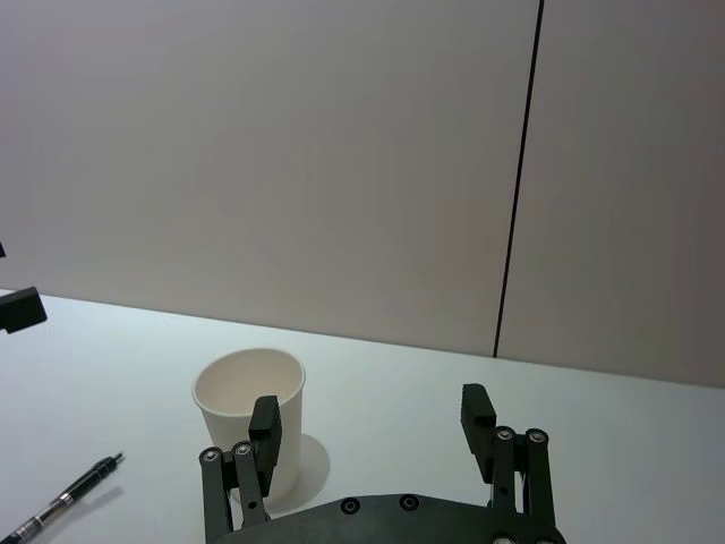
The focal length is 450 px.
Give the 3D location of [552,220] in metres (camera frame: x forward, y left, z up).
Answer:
(0.460, -0.198, 0.054)

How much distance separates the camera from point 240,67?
0.495 m

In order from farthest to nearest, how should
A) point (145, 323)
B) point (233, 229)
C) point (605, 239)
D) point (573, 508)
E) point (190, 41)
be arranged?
point (145, 323), point (233, 229), point (190, 41), point (605, 239), point (573, 508)

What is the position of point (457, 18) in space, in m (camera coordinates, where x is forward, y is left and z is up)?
(0.416, -0.090, 0.238)

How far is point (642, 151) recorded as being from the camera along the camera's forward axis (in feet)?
1.346

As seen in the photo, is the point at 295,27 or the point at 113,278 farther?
the point at 113,278

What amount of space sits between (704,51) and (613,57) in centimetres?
6.6

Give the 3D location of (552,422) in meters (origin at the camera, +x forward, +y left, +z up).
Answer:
(0.456, -0.197, -0.154)

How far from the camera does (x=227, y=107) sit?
0.519 meters

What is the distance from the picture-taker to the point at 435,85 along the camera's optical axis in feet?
1.458

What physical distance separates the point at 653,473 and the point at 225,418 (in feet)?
1.244

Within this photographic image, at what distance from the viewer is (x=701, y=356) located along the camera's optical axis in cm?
47.0

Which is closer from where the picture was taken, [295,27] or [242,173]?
[295,27]

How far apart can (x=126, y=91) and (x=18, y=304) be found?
0.353 m

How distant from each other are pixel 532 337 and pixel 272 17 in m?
0.455

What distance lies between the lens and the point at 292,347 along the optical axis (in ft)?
1.952

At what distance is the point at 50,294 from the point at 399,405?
2.055 ft

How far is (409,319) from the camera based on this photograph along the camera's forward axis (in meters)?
0.561

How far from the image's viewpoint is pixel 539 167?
0.444 metres

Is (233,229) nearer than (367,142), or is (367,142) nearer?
(367,142)

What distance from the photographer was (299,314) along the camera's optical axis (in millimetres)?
609

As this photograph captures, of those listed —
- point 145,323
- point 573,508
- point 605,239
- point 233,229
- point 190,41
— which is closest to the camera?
point 573,508

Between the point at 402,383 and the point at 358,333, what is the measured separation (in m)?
0.102
